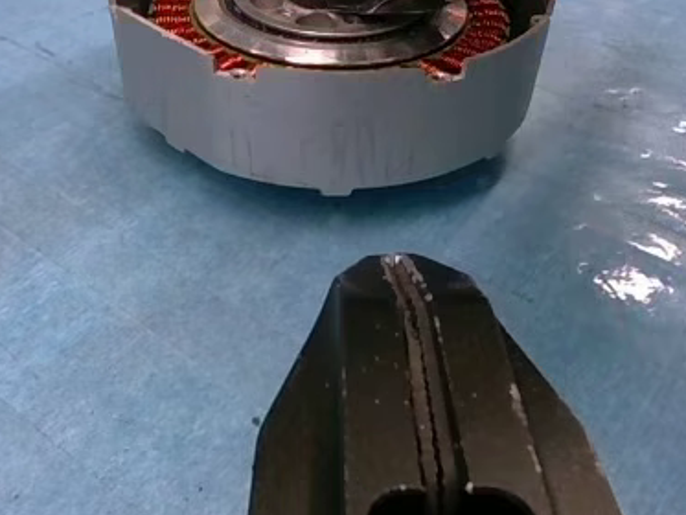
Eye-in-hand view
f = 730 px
Q: How far does the camera sit from the spot at pixel x=192, y=490? A rough figure will do. Answer in a sentence.
A: It's roughly 4 inches from the lens.
Q: If I'm looking through this camera, how far away is the spot at pixel x=107, y=273? A rough figure will do. Tell me briefly.
A: About 5 inches from the camera.
Q: what's the real distance the spot at pixel x=681, y=0 to the spot at pixel x=21, y=114
A rough figure will do. Tell me briefly.
A: 9 inches
Q: Tell me the distance from the viewpoint to the spot at pixel x=501, y=92. A rough figure will do. Tell me briefly.
A: Depth: 6 inches.
Q: Is the spot at pixel x=21, y=114 in front of the spot at pixel x=15, y=493, as seen from the camera?
A: no
Q: Along the viewing direction, how far away is the spot at pixel x=0, y=300? A rough figure will do. Answer in a sentence.
A: I'd estimate 5 inches.
Q: Using depth, how far is the spot at pixel x=501, y=92 from the spot at pixel x=192, y=490? A rough figure will do. Tell me briefly.
A: Looks like 4 inches.
